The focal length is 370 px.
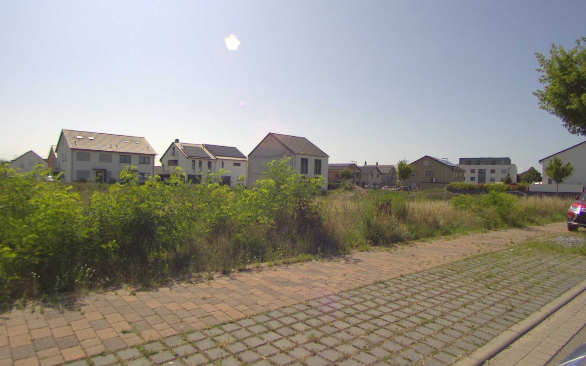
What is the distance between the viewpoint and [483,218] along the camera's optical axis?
12668mm

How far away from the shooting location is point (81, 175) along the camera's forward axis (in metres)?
58.4

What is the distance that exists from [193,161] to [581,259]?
69512 millimetres

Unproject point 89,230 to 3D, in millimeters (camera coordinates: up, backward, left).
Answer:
(-639, -4926, 2824)

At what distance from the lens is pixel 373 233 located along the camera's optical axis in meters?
8.74

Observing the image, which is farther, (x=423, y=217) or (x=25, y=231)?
(x=423, y=217)

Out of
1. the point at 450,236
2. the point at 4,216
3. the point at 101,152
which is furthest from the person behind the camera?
the point at 101,152

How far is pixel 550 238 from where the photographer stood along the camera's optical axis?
10.9m

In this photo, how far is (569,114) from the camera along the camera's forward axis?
1099 centimetres

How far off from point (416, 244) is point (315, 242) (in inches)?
111

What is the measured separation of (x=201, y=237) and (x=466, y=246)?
20.1ft

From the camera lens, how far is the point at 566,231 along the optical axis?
1270 cm

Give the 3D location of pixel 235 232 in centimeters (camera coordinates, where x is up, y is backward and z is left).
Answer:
(-97, -746, 118)

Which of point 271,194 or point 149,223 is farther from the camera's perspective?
point 271,194

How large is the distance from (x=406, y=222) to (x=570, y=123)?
18.4 feet

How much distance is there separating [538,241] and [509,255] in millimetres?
2436

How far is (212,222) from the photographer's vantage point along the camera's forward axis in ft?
25.2

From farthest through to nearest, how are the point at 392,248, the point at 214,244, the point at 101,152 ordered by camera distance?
1. the point at 101,152
2. the point at 392,248
3. the point at 214,244

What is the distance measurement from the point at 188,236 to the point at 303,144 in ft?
184

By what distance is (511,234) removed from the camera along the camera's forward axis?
11233 mm

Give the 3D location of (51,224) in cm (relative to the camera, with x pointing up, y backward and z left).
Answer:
(-55, -488, 335)

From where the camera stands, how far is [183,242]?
6283mm
